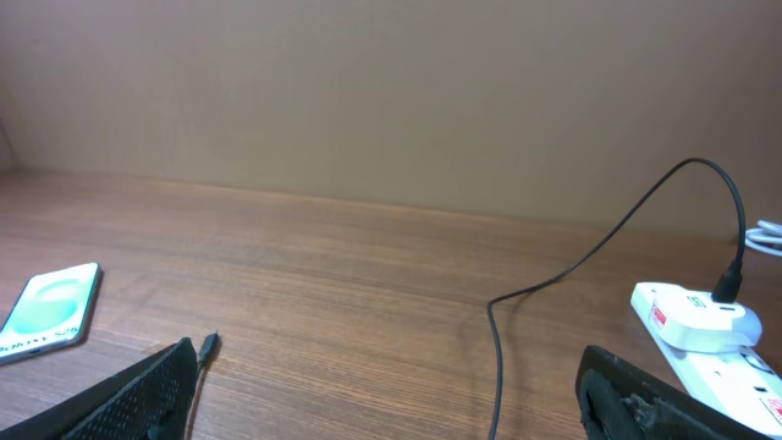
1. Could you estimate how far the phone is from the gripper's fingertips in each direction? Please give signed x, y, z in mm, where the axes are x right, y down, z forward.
-327, 66, 283
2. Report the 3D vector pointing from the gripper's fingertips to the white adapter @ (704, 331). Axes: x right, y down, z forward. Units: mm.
247, 53, 210
